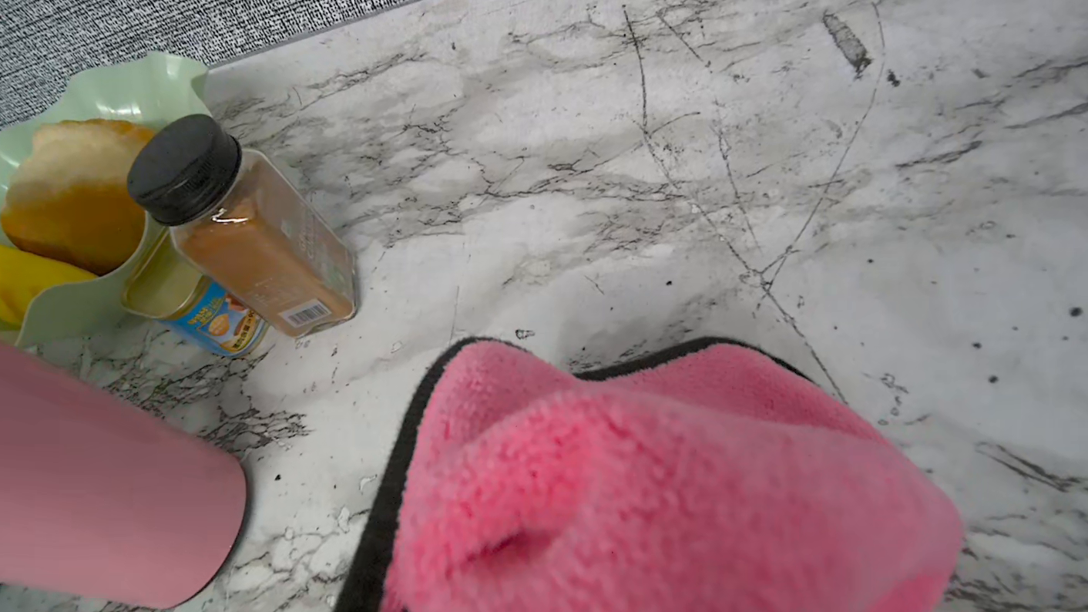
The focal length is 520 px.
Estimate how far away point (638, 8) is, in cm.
32.0
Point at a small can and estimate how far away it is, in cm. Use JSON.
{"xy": [172, 293], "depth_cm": 25.2}
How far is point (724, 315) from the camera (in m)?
0.21
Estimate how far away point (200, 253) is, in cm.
21.2
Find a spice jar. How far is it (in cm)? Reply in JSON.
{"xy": [249, 232], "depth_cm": 21.0}
